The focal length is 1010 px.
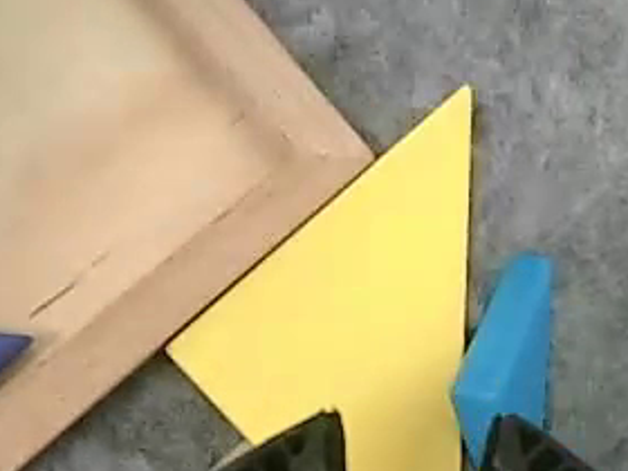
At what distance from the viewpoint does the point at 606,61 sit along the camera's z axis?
0.19 meters

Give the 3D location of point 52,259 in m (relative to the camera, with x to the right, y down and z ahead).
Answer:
(-0.041, 0.004, 0.166)

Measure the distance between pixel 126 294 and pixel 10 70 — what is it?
4.1cm

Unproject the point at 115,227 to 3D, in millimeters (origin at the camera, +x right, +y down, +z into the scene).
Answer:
(-32, -1, 168)

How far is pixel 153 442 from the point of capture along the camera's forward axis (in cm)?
16.6

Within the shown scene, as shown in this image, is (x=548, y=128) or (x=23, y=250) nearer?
(x=23, y=250)

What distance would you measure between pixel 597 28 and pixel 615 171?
0.03 meters

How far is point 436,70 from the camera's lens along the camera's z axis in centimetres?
18.6

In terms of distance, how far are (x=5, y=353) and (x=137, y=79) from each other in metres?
0.05

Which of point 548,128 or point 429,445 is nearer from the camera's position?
point 429,445

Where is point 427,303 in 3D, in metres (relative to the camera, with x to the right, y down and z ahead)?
(0.019, 0.012, 0.171)

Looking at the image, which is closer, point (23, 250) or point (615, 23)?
point (23, 250)

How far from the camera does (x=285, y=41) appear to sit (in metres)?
0.18

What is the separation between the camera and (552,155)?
7.37 inches

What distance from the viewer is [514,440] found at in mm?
127

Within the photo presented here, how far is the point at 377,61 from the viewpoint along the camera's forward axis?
0.18 metres

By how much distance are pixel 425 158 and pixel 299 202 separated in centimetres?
2.3

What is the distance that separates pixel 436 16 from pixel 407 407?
7.3 centimetres

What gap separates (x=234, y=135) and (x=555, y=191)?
6.0 cm

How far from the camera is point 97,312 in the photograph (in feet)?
0.54

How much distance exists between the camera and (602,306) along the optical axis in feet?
0.60
